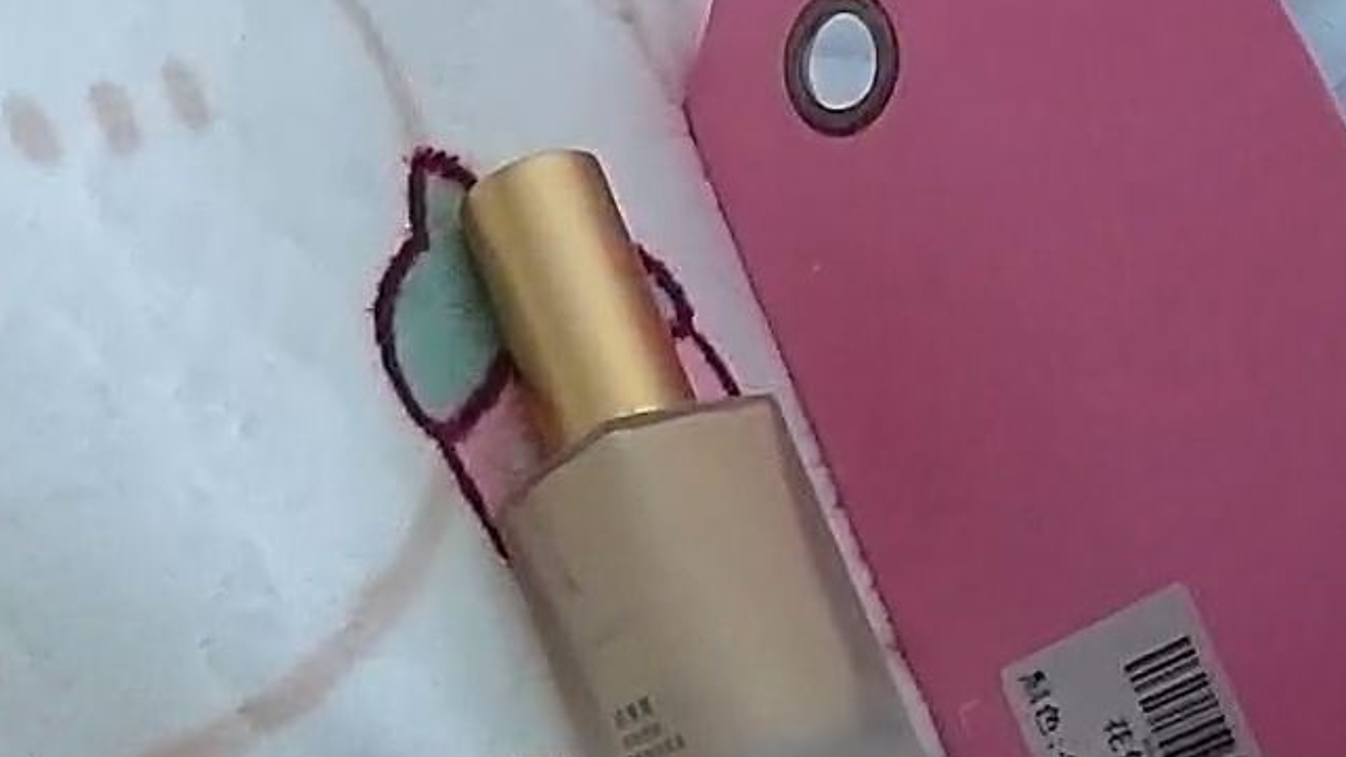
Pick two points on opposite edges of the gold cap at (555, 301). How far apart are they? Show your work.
Physical size ≈ 2.2 cm
Opposite edges: (500, 323), (639, 270)
Size in pixels = sqrt((639 - 500)^2 + (323 - 270)^2) = 149 px
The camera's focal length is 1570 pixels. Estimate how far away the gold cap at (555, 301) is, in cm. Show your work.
Distance from the camera = focal length * physical size / size in pixels = 1570 * 2.2 / 149 = 23.2 cm
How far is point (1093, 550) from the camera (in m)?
0.235
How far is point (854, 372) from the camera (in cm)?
26.5
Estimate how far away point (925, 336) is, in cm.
25.4
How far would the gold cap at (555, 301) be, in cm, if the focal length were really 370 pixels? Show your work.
Distance from the camera = focal length * physical size / size in pixels = 370 * 2.2 / 149 = 5.5 cm
